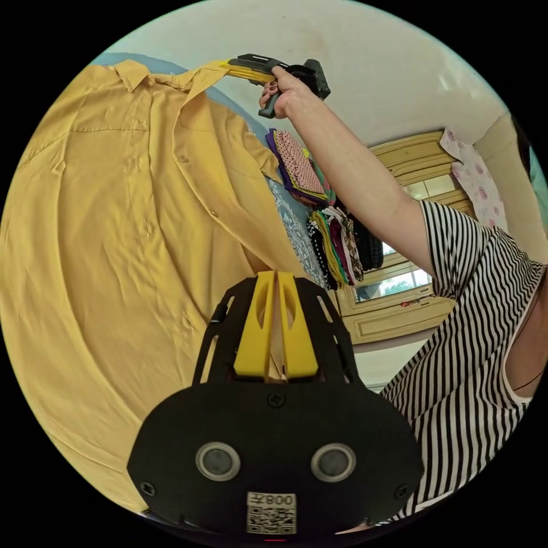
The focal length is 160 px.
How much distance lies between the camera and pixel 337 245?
0.76m

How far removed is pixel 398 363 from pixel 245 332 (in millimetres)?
2087

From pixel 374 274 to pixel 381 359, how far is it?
0.97 m

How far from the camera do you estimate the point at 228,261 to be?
10.59 inches

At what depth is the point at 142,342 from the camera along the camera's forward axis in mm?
136

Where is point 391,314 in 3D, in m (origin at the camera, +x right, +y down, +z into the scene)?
(1.277, 0.385, 1.471)

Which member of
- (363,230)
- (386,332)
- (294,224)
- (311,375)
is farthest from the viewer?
(386,332)

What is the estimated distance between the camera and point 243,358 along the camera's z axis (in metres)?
0.07

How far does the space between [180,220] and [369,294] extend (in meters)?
1.86

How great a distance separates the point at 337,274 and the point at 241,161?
2.147 ft

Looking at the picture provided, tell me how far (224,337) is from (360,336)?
6.561 feet

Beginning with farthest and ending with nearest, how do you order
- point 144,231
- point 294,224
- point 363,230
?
point 363,230, point 294,224, point 144,231

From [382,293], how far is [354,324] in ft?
1.57

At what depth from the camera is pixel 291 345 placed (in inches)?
2.81

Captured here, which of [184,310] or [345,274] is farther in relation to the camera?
[345,274]

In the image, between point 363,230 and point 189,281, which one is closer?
point 189,281

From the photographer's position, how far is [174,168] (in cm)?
21.0

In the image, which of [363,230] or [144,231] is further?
[363,230]

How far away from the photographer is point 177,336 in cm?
17.3

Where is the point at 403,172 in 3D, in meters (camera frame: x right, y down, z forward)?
(1.250, -1.039, 1.049)

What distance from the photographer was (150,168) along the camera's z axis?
6.73 inches

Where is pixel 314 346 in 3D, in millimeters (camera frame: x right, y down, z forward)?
(19, 32, 71)

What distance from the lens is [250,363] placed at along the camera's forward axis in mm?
64
